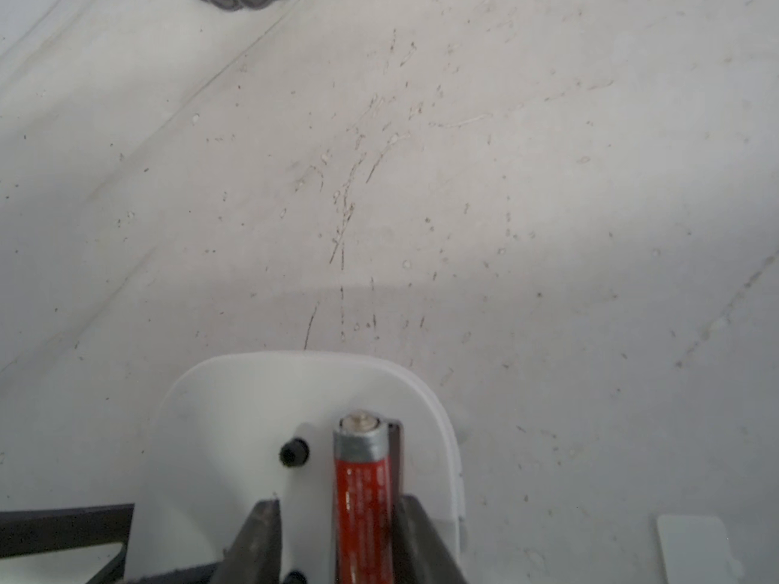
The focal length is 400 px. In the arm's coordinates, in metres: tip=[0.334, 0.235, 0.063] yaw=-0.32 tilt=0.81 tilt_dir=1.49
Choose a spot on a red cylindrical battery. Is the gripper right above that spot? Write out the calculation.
Red cylindrical battery: pixel (362, 431)
Spot straight below the gripper: (335, 520)
Offset right in the picture ≈ 0.007 m
Offset up in the picture ≈ 0.019 m
Picture right, in the arm's axes = (cos(yaw), sin(yaw)) = (cos(-0.32), sin(-0.32)) = (0.949, -0.315)
Picture up, in the arm's axes = (-sin(yaw), cos(yaw)) = (0.315, 0.949)
Move = offset right · picture right + offset up · picture up = 0.007 · (0.949, -0.315) + 0.019 · (0.315, 0.949) = (0.013, 0.016) m
New position = tip + move = (0.334, 0.235) + (0.013, 0.016) = (0.347, 0.251) m
Length of the move = √(0.013² + 0.016²) = 0.021 m
Lined up (within 0.02 m)? 0.021 ≥ 0.02, so no
